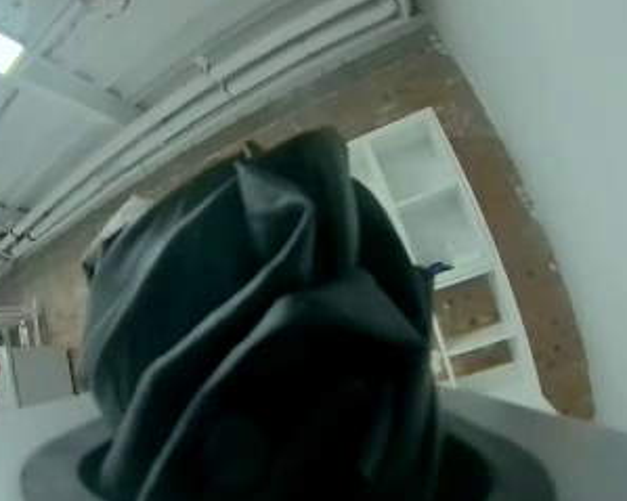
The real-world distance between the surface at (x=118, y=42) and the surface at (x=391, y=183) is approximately 1.71m.
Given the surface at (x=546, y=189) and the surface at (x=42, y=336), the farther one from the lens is the surface at (x=42, y=336).
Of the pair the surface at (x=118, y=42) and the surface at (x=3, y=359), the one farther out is the surface at (x=3, y=359).
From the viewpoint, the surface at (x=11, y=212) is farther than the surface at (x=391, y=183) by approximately 0.96m.
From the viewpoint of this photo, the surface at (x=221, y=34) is 1.60m away.
